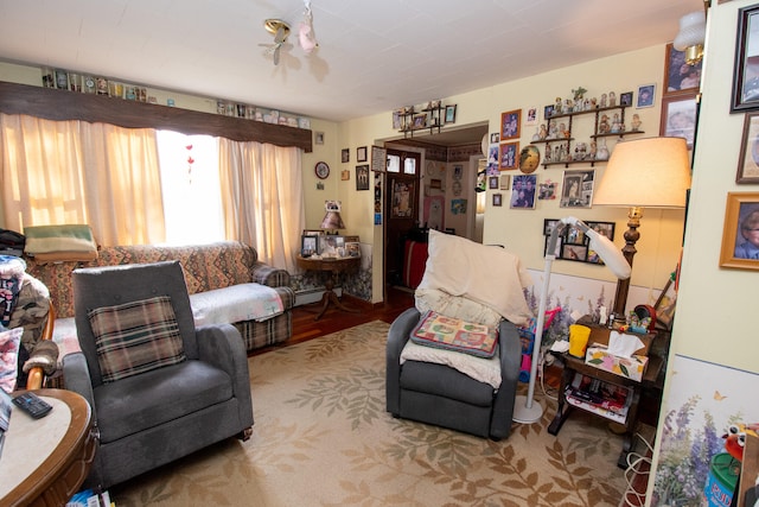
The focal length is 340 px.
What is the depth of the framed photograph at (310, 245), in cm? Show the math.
Edges: (309, 234), (309, 257)
Actual span ~ 27.6 cm
Span in the image = 257 - 234 = 23 px
Distance from the camera = focal length * actual span / span in the image = 340 * 27.6 / 23 = 408.0 cm
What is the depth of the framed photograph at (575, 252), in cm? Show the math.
Edges: (560, 251), (587, 254)
Actual span ~ 20.3 cm
Span in the image = sqrt((587 - 560)**2 + (254 - 251)**2) = 27 px
Distance from the camera = focal length * actual span / span in the image = 340 * 20.3 / 27 = 255.6 cm
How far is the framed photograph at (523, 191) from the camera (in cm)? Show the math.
Edges: (523, 174), (523, 209)
Actual span ~ 28.6 cm
Span in the image = 209 - 174 = 35 px
Distance from the camera = focal length * actual span / span in the image = 340 * 28.6 / 35 = 277.8 cm
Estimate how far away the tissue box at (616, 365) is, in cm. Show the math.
Edges: (585, 354), (645, 370)
Actual span ~ 31.9 cm
Span in the image = sqrt((645 - 585)**2 + (370 - 354)**2) = 62 px
Distance from the camera = focal length * actual span / span in the image = 340 * 31.9 / 62 = 174.9 cm
